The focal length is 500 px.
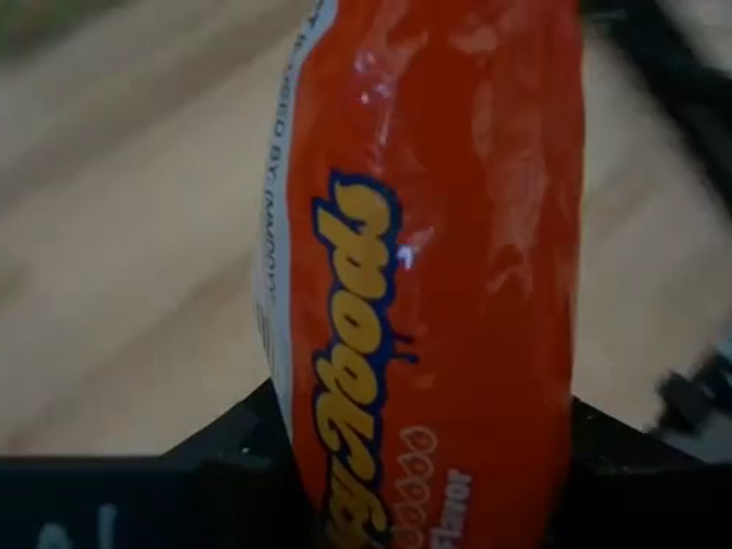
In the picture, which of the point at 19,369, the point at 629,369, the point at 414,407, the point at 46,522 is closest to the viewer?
the point at 46,522

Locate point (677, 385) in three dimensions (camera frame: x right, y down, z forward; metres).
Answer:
(0.292, 0.104, 0.466)

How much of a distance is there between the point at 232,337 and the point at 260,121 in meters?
0.162

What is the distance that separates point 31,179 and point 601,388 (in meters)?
0.478

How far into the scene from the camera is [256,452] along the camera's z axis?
60mm

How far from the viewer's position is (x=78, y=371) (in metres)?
0.312

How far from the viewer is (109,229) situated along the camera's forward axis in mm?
327

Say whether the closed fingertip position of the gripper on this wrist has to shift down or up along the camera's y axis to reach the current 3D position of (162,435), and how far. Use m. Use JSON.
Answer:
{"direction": "down", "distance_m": 0.088}

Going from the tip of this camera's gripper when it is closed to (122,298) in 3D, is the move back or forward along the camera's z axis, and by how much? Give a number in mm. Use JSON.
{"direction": "forward", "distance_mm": 216}

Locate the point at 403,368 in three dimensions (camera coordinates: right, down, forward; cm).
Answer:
(0.4, 1.1, 5.6)

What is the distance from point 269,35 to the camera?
0.378m

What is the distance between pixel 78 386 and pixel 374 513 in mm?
315

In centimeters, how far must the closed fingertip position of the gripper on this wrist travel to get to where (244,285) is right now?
26.1

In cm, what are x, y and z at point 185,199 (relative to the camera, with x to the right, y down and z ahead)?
(-12.8, -5.3, 34.5)

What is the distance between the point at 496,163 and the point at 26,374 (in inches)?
13.64

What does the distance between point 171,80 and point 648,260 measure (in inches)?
17.63

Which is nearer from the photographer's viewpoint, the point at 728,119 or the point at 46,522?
the point at 46,522

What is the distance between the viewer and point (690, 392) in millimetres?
469

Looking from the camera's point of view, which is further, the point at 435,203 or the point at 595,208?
the point at 595,208

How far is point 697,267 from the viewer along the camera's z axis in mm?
496

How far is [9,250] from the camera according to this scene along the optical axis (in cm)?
30.6

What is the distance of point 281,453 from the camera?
0.061m

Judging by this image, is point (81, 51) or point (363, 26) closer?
point (363, 26)

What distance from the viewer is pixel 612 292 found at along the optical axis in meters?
0.460

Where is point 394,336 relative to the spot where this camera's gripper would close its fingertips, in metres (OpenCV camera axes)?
(-0.004, -0.013, -0.054)

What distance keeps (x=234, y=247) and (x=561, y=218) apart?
0.319m

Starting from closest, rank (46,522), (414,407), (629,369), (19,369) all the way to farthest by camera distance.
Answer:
(46,522)
(414,407)
(19,369)
(629,369)
